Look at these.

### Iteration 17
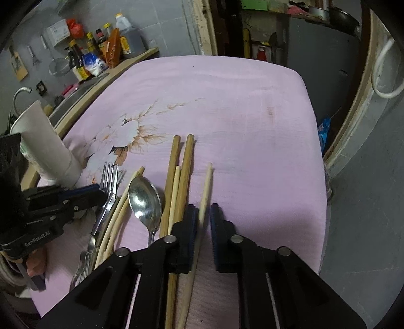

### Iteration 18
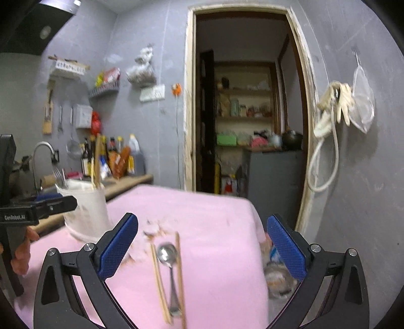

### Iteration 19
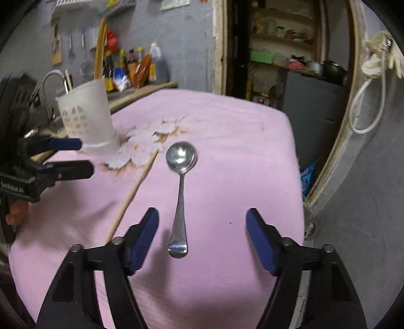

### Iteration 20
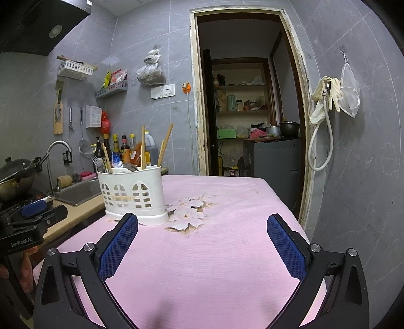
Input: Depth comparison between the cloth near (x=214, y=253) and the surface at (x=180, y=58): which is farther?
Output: Looks like the surface at (x=180, y=58).
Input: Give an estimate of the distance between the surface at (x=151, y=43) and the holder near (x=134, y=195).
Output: Roughly 1150 millimetres in a straight line.
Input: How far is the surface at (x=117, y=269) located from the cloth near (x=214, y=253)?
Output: ~161 millimetres
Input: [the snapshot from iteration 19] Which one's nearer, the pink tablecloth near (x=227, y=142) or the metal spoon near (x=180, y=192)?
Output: The metal spoon sits closer.
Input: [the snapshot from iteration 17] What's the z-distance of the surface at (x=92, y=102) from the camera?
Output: I'd estimate 369 millimetres.
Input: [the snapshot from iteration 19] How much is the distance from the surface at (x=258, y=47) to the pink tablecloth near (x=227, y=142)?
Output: Somewhere around 1921 millimetres.
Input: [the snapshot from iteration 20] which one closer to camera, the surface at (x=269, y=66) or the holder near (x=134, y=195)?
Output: The nearer one is the holder near (x=134, y=195).
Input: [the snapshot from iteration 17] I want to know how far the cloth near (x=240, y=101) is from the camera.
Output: Roughly 191 millimetres from the viewpoint.
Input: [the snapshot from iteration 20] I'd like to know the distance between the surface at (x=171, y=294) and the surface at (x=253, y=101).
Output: The distance is about 2318 millimetres.
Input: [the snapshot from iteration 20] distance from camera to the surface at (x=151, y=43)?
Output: 838 millimetres from the camera.
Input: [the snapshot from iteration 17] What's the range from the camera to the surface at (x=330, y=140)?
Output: 672 millimetres.
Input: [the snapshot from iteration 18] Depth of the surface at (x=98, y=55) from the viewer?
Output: Maybe 808 millimetres.
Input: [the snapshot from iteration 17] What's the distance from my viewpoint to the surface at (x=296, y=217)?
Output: Somewhere near 102 millimetres.
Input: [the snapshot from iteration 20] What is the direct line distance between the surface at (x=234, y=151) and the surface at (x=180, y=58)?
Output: Just about 1551 millimetres.
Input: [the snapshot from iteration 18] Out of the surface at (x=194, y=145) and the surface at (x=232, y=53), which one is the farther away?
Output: The surface at (x=232, y=53) is more distant.
